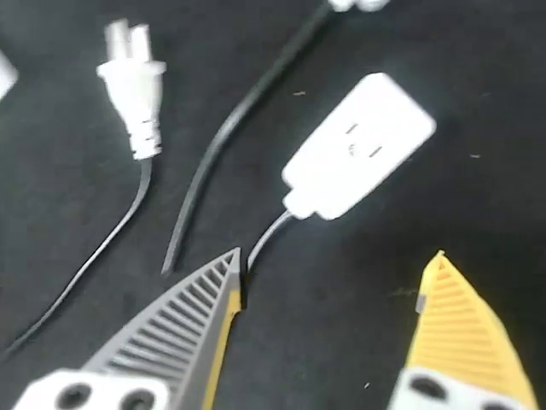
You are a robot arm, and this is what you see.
Query: For the loose two-prong plug to be deleted by the crop, which half of the frame should be trimmed off, right or left?
Result: left
Query: If this photo were cropped to just its left half, would most of the outlet socket survive the crop?
Result: no
Query: Suppose you stand behind the camera facing the same way. Which shoulder, right or left, is the loose two-prong plug farther from?
Result: right
Query: Is the outlet socket more or less of a hazard to an arm working on the right side of the view than to one on the left?
Result: more
